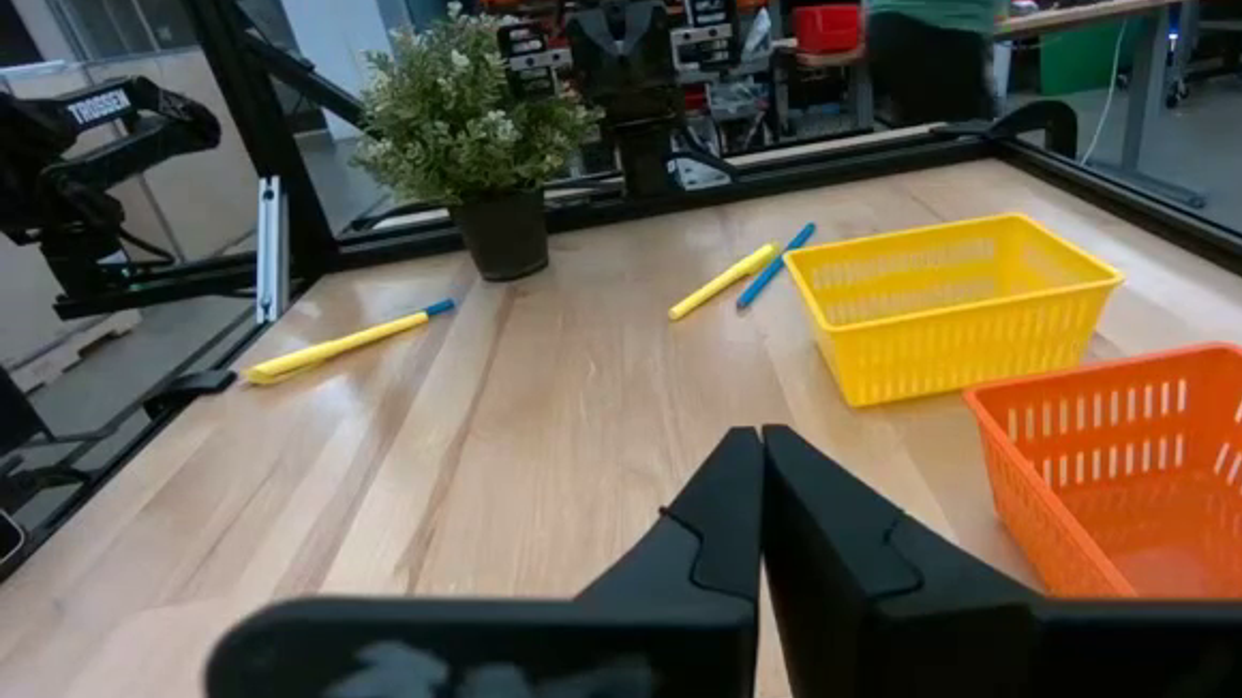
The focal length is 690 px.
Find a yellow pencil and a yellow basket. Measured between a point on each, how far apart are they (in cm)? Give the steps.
Yellow pencil: pixel (759, 258), depth ≈ 56.5 cm
Yellow basket: pixel (949, 311), depth ≈ 33.3 cm
Offset across the image ≈ 8.6 cm
Depth offset = 56.5 - 33.3 = 23.2 cm
Distance = √(offset across the image² + depth offset²) = √(8.6² + 23.2²) = 24.7 cm
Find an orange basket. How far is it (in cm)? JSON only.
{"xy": [1178, 467], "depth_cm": 28.6}
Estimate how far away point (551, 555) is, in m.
0.309
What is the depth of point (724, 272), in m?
0.568
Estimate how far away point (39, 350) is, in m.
2.783
